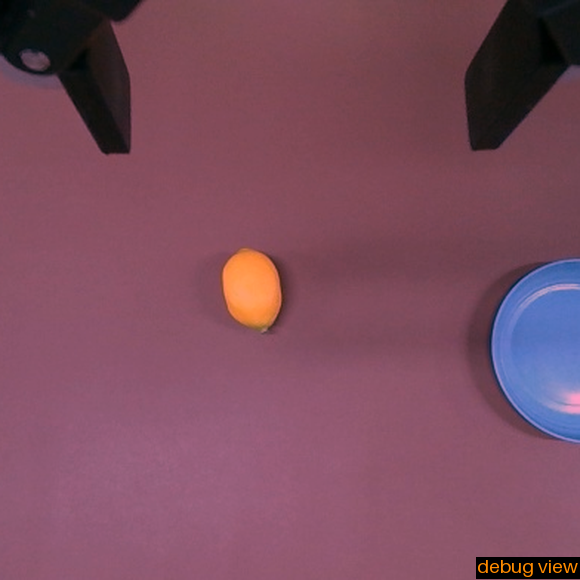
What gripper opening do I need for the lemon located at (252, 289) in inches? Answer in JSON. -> {"result_in": 2.4}
